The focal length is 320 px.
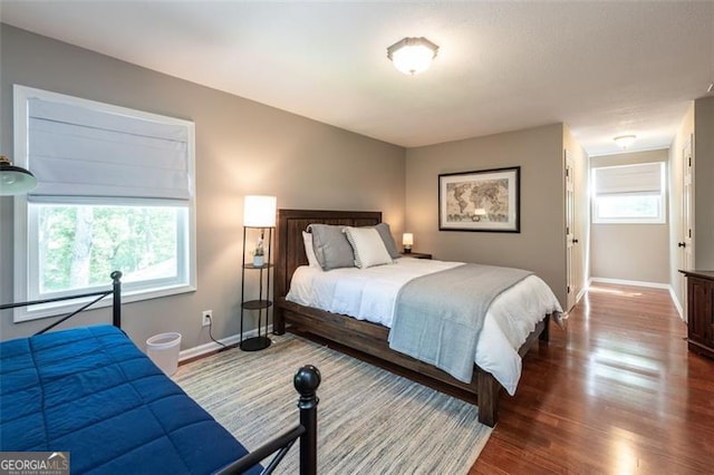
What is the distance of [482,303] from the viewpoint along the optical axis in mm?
2117

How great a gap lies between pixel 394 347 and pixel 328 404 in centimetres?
61

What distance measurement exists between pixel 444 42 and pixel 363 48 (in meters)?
0.56

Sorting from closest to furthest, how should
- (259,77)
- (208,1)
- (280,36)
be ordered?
(208,1), (280,36), (259,77)

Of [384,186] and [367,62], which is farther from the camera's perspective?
[384,186]

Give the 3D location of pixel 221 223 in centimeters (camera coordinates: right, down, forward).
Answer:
(-131, -13, 308)

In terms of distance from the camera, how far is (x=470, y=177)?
4.70 meters

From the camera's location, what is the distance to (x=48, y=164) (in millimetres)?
2164

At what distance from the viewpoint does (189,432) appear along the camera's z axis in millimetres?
899

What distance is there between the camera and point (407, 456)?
1.71 meters

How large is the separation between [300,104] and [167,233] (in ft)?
6.02

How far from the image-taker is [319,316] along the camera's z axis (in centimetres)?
307

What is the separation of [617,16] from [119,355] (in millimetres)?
3220

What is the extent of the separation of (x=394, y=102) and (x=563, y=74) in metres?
1.48

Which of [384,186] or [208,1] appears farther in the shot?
[384,186]

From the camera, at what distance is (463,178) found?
477 cm

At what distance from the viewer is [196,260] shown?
114 inches

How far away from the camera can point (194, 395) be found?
2.28 m

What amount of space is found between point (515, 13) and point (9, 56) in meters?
3.15

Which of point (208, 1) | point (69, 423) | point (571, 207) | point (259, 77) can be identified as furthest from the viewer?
point (571, 207)

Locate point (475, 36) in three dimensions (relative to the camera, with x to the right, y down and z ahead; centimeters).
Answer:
(78, -132, 210)

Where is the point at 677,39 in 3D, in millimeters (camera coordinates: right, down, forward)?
(2137, -1319, 2127)

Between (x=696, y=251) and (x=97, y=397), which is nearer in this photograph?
(x=97, y=397)
